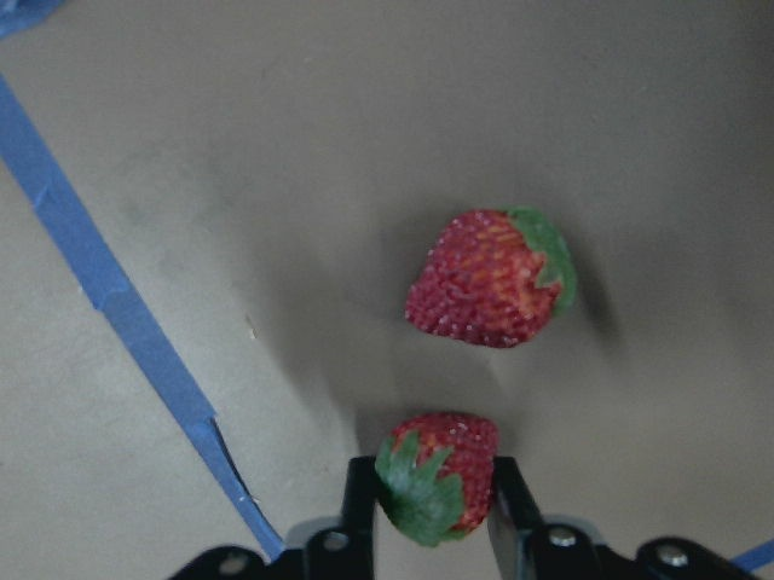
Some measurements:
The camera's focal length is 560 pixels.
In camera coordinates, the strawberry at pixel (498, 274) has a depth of 118 mm.
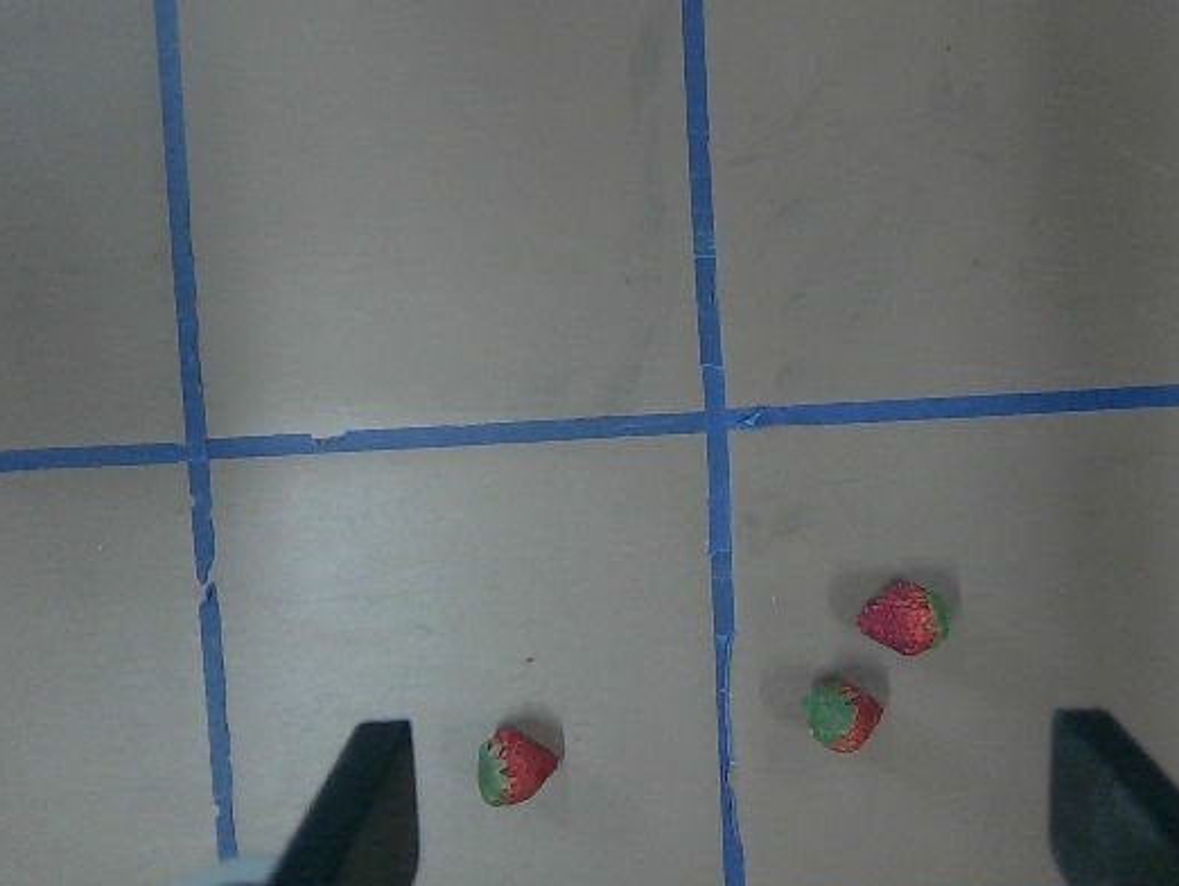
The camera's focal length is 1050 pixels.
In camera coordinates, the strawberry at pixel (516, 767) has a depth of 474 mm.
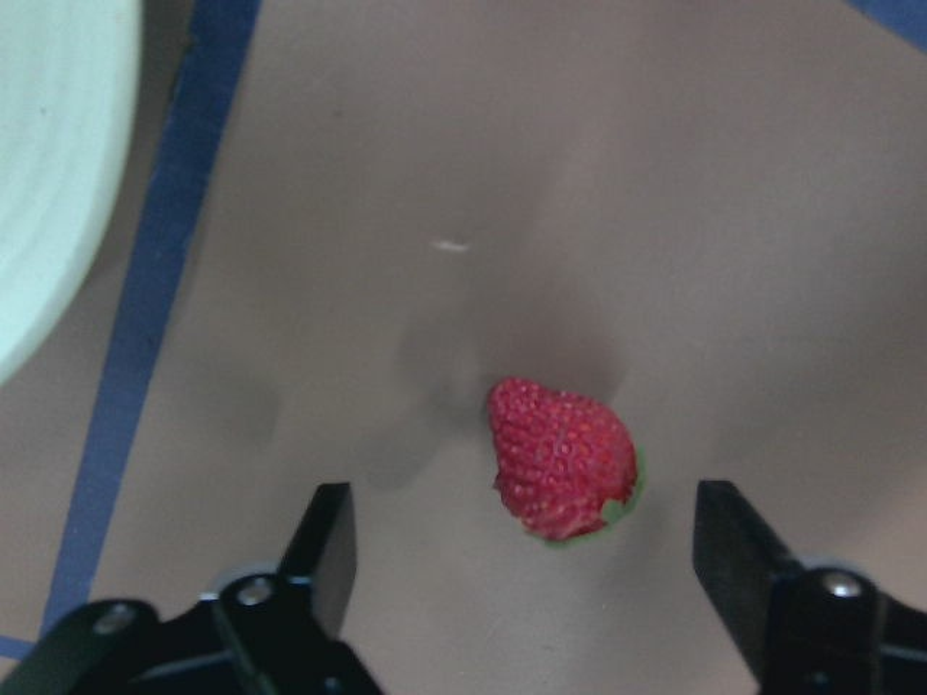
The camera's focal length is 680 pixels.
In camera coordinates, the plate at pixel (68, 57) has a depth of 99 mm.
